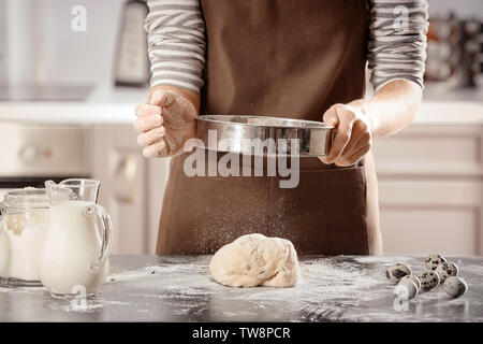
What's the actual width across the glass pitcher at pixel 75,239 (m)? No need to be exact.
0.1 m.
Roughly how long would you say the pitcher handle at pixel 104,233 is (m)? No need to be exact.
0.1 m.
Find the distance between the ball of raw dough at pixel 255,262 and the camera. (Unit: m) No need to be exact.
2.2 m.
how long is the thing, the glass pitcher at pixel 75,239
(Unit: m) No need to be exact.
0.2 m.
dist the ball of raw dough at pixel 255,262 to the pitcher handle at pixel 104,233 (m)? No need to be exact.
0.3 m.
